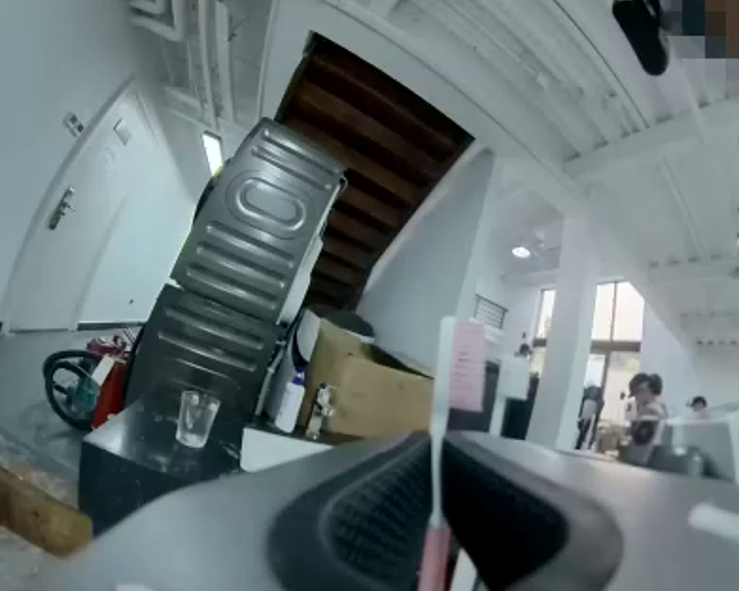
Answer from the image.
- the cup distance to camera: 55 centimeters
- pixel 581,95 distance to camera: 119 centimeters
